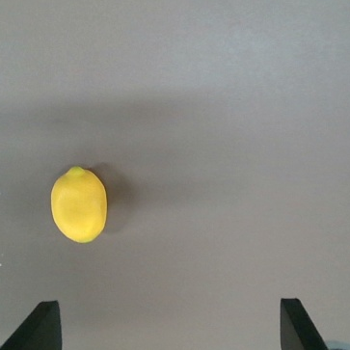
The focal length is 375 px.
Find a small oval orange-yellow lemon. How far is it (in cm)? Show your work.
Pixel: (79, 205)
Edges: (79, 167), (79, 242)
Span in pixels = 242 - 167 = 75 px
Actual span ~ 8.8 cm
Distance = focal length * actual span / span in pixels = 375 * 8.8 / 75 = 44.0 cm
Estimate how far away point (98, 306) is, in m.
0.508
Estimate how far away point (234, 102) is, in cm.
44.6
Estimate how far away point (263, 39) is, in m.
0.430
